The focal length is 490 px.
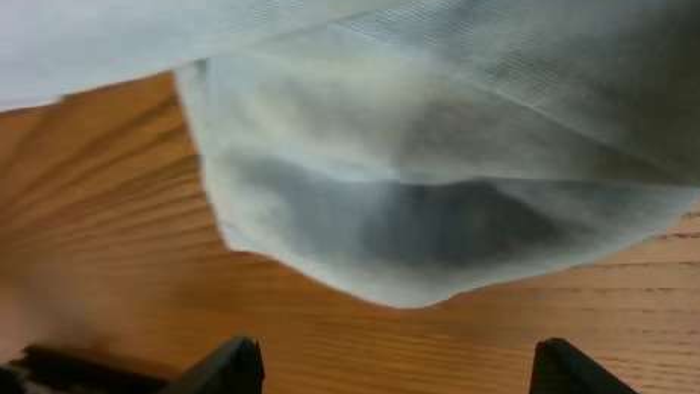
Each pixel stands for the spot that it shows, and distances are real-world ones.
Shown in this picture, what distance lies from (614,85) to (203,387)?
94 millimetres

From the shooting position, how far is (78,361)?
0.435 meters

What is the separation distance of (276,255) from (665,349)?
0.414 ft

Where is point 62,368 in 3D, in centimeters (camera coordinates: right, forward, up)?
(-25.2, 46.2, -15.2)

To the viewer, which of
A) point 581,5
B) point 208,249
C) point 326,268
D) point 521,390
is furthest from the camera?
point 208,249

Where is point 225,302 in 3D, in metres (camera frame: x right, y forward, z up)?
(-0.061, 0.250, -0.052)

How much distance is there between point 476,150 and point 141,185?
6.19 inches

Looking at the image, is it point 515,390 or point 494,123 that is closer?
point 494,123

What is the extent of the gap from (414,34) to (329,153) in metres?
0.045

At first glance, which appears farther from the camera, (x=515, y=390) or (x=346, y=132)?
(x=515, y=390)

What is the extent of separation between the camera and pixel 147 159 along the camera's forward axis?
20.5 centimetres

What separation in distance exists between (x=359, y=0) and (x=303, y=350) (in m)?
0.177

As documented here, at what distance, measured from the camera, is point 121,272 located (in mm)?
284

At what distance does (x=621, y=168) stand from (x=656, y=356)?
7.4 centimetres

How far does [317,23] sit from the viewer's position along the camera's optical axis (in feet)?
0.405

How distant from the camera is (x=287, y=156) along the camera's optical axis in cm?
15.6

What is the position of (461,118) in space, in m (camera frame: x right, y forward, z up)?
(0.027, 0.118, 0.019)

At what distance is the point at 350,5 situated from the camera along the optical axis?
11.5 cm

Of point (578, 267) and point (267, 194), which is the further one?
point (267, 194)

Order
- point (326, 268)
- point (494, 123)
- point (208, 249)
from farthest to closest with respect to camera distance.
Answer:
1. point (208, 249)
2. point (326, 268)
3. point (494, 123)

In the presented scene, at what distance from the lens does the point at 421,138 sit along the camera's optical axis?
12.4cm

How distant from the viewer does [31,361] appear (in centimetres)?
49.6

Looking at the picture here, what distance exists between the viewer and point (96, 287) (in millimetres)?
313
